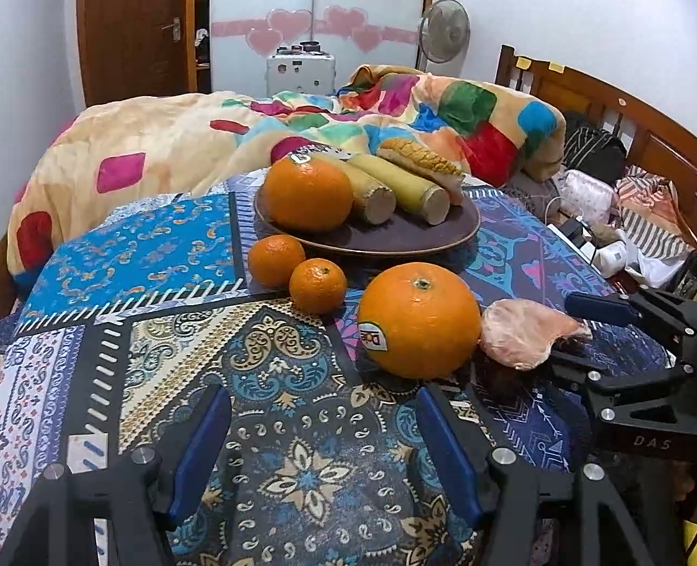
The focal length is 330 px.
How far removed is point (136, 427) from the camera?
12.4 centimetres

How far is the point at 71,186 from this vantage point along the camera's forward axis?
0.427 metres

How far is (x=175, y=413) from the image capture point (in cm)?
13.5

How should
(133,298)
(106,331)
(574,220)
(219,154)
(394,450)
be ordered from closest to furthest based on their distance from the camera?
(394,450)
(106,331)
(133,298)
(219,154)
(574,220)

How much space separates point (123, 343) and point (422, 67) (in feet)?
7.164

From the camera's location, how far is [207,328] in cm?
18.0

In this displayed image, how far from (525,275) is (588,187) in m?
0.830

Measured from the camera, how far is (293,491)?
0.113 meters

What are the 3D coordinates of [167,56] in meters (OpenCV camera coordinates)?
(-1.265, -1.692, 1.735)

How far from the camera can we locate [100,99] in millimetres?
1703

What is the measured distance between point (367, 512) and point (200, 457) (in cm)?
7.1

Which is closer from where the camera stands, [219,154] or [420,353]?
[420,353]

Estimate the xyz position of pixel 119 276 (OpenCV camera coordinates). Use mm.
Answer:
(-174, -8, 210)

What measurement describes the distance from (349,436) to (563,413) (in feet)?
0.391

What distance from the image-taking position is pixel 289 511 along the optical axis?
0.347 feet

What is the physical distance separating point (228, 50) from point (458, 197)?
1.958 metres

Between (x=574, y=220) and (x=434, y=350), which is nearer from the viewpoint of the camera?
(x=434, y=350)

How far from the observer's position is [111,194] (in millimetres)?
421

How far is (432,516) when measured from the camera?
105mm

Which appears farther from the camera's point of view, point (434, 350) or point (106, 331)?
point (106, 331)

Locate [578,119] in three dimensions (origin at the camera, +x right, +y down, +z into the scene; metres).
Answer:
(0.920, -0.659, 0.959)

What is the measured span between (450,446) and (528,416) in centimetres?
9.7

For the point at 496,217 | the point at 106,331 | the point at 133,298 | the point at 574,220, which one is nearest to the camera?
the point at 106,331
